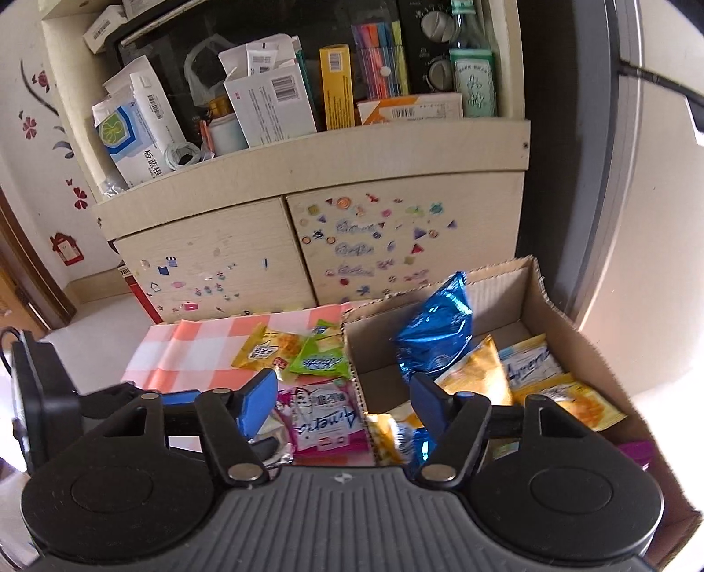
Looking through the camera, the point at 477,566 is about 33 mm away.
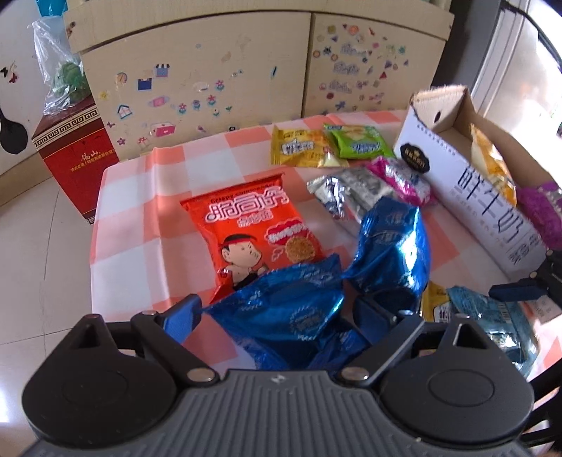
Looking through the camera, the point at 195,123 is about 301 mm away.
